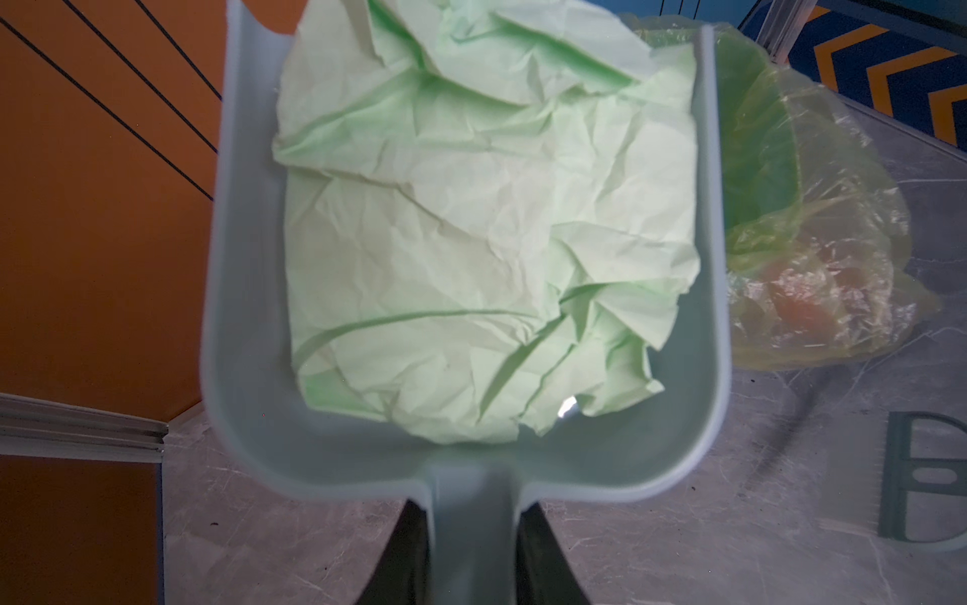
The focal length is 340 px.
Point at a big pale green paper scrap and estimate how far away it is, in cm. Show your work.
Pixel: (485, 141)
Edge pixels: (285, 221), (693, 221)
Size in the image = 693 − 285 = 408 px
Actual size ≈ 10.7 cm
Distance = focal length × actual size / size in the image = 340 × 10.7 / 408 = 8.9 cm
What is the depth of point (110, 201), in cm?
31.0
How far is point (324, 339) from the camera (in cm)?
8.6
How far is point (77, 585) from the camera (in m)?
0.379
